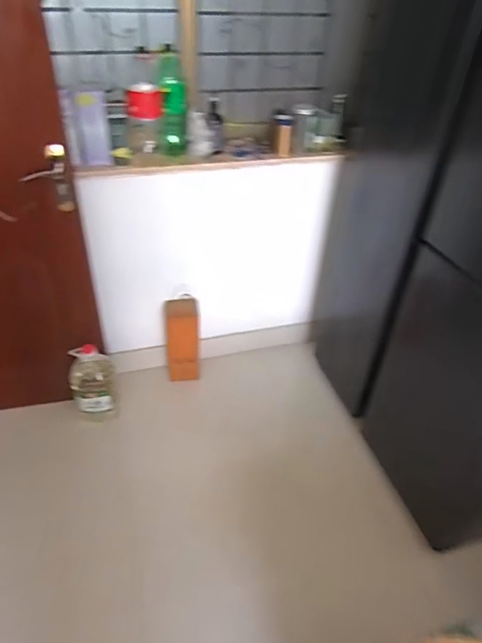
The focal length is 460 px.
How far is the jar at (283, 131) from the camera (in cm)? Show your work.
Edges: (283, 110), (282, 157)
Physical size ≈ 17.1 cm
Apparent size = √((283 - 282)² + (157 - 110)²) = 47 px
Distance = focal length × physical size / apparent size = 460 × 17.1 / 47 = 167.4 cm
